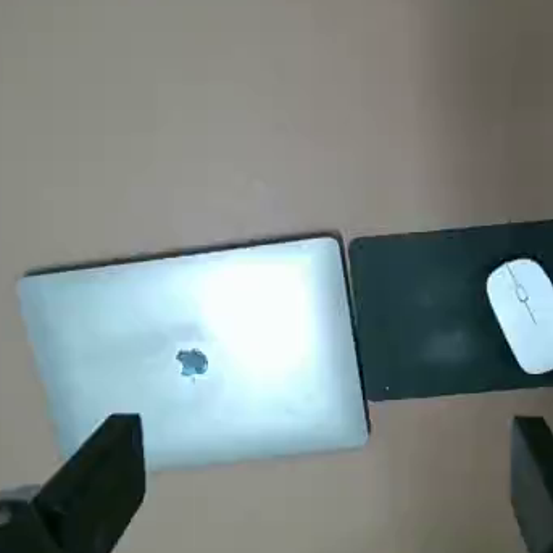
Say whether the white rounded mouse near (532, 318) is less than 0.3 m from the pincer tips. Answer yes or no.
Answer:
No.
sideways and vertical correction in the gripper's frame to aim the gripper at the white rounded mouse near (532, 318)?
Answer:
0.151 m to the right and 0.087 m down.
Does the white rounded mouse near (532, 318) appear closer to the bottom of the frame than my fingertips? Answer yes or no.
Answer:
No.
